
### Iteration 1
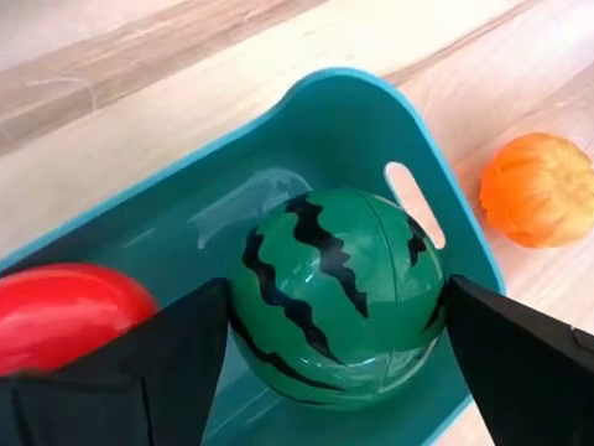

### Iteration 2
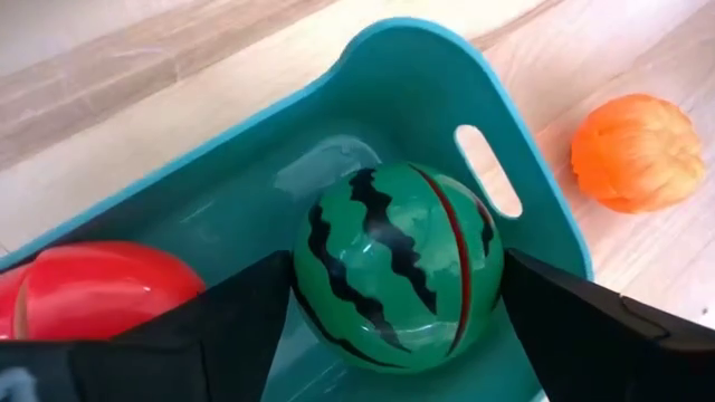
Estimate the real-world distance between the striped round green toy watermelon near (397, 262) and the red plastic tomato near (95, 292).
0.064 m.
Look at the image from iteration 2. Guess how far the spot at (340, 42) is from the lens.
0.142 m.
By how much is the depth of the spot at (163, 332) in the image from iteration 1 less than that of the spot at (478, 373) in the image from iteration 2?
0.040 m.
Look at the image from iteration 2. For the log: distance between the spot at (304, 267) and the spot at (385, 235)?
0.024 m.
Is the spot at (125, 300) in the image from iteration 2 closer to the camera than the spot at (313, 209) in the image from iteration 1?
Yes.
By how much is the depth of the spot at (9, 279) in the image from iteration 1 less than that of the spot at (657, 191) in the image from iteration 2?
0.059 m.
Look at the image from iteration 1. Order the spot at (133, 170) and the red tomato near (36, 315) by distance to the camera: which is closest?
The red tomato near (36, 315).
